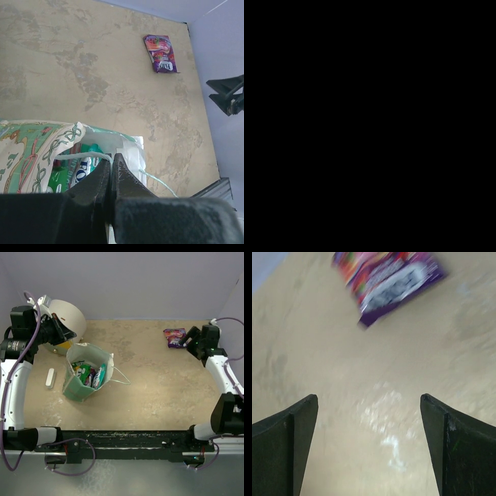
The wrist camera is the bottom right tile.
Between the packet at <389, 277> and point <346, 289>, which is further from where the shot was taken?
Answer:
Looks like point <346, 289>.
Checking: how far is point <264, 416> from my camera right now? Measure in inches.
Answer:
Somewhere near 19in.
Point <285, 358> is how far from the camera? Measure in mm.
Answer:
The depth is 434mm.
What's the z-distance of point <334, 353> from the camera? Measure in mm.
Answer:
372mm or so.
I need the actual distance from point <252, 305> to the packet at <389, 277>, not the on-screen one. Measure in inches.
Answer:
They're about 15in apart.
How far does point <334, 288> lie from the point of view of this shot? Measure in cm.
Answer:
Roughly 36cm.
